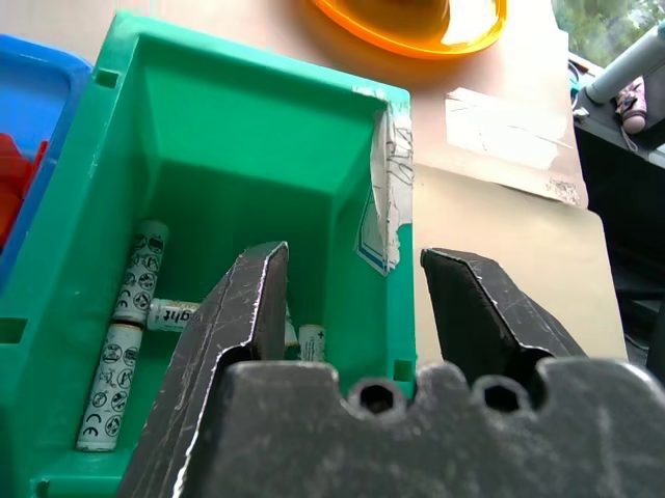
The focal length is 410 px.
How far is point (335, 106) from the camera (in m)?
0.16
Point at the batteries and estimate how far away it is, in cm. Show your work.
Location: (126, 349)
Edge pixels: (94, 450), (127, 324)
Apparent size = √((127 - 94)² + (450 - 324)²) = 130 px
Physical size ≈ 4.5 cm
Depth = focal length × physical size / apparent size = 410 × 4.5 / 130 = 14.2 cm
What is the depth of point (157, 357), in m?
0.17
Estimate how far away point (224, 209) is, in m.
0.20
